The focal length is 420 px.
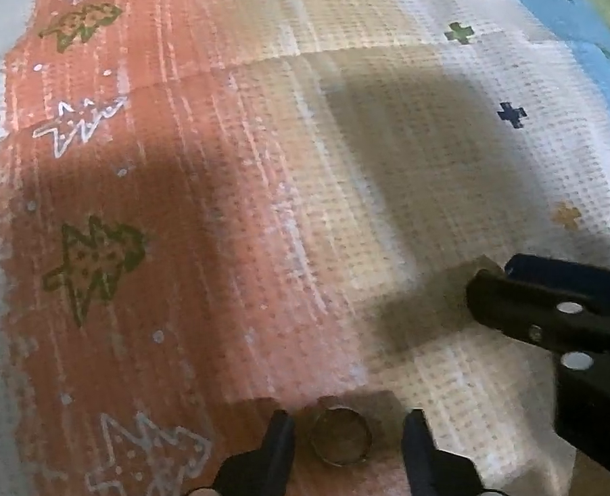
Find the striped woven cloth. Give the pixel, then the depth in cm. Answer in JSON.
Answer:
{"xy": [219, 201], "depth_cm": 14.4}

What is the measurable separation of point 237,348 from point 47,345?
0.067m

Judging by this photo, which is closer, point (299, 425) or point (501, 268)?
point (299, 425)

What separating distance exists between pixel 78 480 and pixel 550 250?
0.644 ft

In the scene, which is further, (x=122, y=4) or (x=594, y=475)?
(x=122, y=4)

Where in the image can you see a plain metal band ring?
(339, 435)

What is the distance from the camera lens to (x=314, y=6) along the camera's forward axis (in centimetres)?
19.5

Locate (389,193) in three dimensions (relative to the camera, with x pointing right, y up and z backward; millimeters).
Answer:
(32, 21, -154)

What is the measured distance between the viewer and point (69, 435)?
10.7cm

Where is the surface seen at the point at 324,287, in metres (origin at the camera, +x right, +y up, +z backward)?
(0.006, -0.013, -0.136)

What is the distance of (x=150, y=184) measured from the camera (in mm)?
144

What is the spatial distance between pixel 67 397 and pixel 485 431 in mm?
141

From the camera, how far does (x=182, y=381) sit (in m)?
0.120

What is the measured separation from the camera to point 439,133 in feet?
0.556

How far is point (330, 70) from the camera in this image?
0.577 ft

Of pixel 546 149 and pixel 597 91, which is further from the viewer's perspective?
pixel 597 91

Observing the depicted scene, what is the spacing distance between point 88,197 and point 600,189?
8.99 inches

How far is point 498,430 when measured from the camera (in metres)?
0.122

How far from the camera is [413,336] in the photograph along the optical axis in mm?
133
